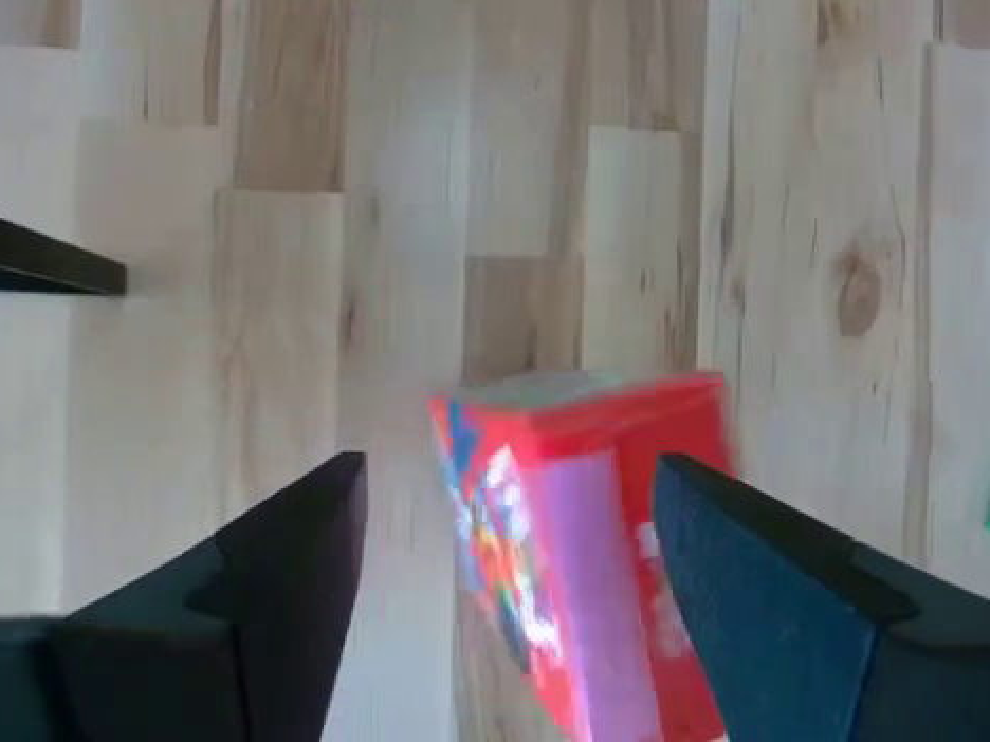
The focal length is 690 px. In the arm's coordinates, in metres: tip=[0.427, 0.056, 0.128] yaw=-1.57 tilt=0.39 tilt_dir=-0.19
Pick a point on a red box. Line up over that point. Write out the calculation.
Red box: at (553, 436)
Spot straight below the gripper: (501, 470)
Gap right in the picture: about 0.009 m
Gap up in the picture: about 0.007 m
Picture right, in the arm's axes = (cos(yaw), sin(yaw)) = (cos(-1.57), sin(-1.57)) = (0.001, -1.000)
Picture up, in the arm's axes = (-sin(yaw), cos(yaw)) = (1.000, 0.001)
Move = gap right * picture right + gap up * picture up = 0.009 * (0.001, -1.000) + 0.007 * (1.000, 0.001) = (0.007, -0.009) m
Target = tip + move = (0.427, 0.056) + (0.007, -0.009) = (0.434, 0.047) m
Distance to move = sqrt(0.007^2 + (-0.009)^2) = 0.011 m
Lined up before moving (within 0.02 m)? 0.011 < 0.02, so yes
